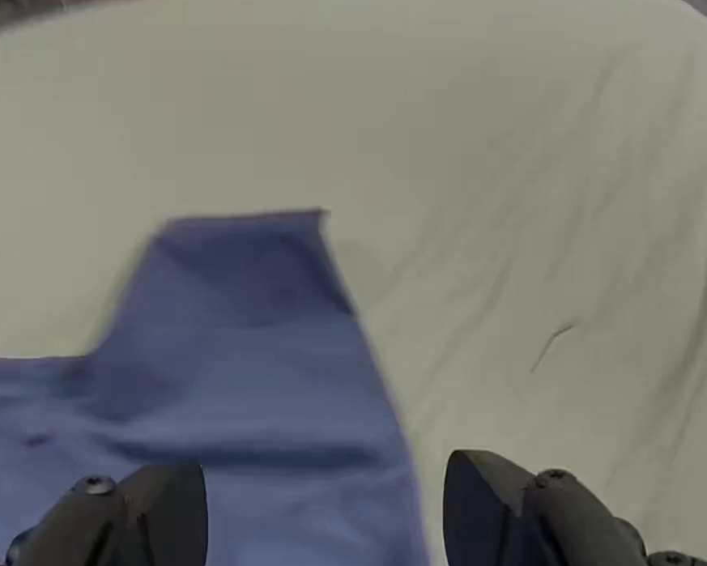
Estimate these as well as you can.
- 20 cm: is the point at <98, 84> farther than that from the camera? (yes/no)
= yes
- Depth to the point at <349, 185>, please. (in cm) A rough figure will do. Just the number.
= 31
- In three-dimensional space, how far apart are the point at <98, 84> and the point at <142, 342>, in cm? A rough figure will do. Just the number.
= 36
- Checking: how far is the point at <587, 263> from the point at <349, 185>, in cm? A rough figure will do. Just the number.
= 16
